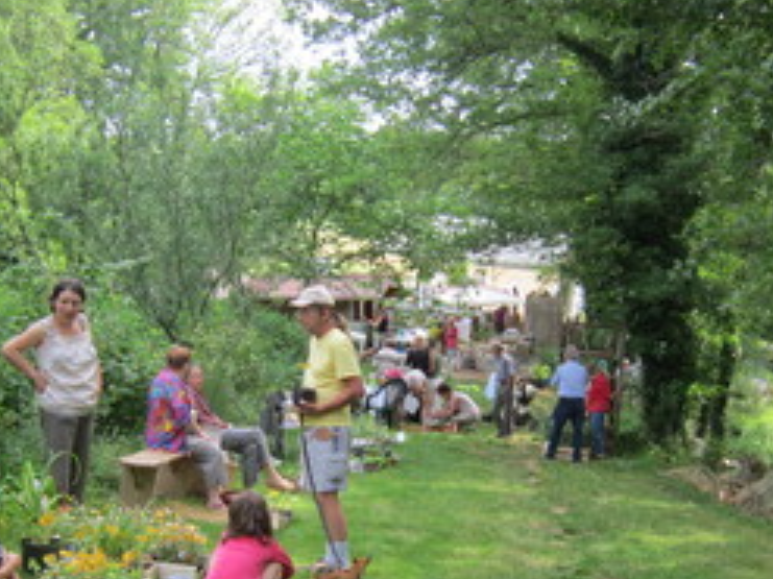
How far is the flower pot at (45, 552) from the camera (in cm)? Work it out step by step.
Edges: (20, 548), (67, 548)
Actual span ≈ 27.7 cm
Span in the image = 67 - 20 = 47 px
Focal length ≈ 950 px
Depth = focal length × actual span / span in the image = 950 × 27.7 / 47 = 559.9 cm
